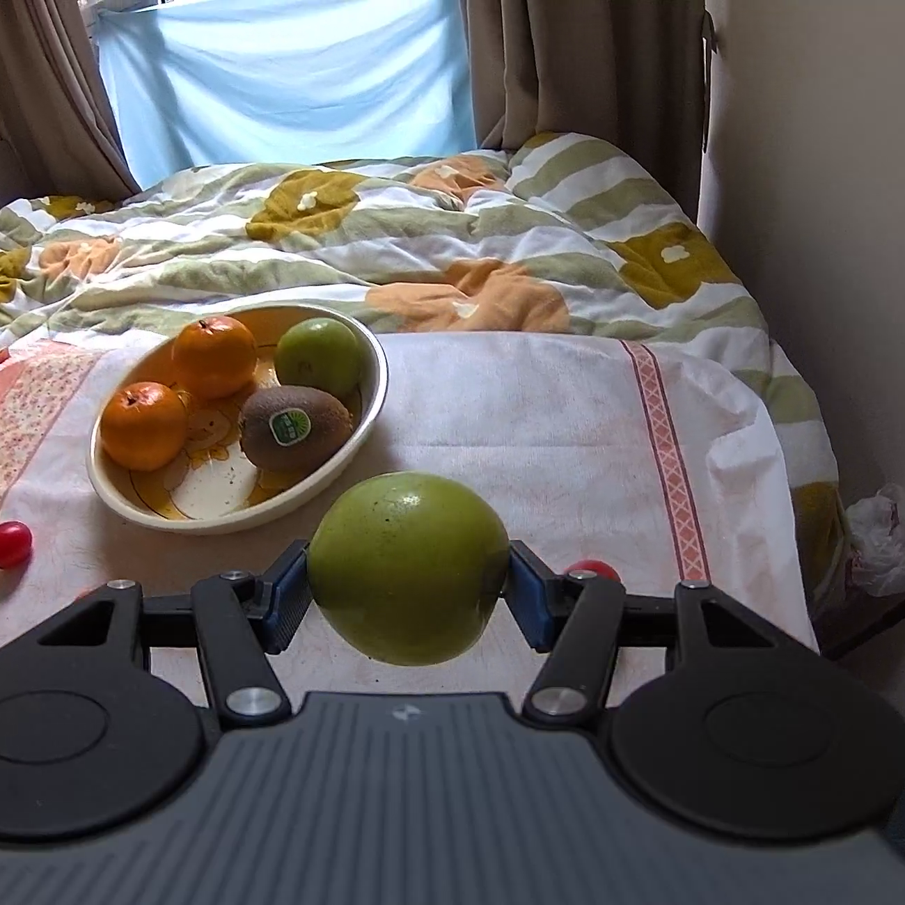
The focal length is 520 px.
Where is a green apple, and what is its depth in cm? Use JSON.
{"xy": [410, 554], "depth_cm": 11.0}
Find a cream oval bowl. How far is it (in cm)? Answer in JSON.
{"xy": [209, 485], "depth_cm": 29.4}
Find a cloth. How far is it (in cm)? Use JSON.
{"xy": [615, 70], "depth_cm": 93.1}
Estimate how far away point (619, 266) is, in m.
0.75
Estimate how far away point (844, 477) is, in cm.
62.1
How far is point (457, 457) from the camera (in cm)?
29.8
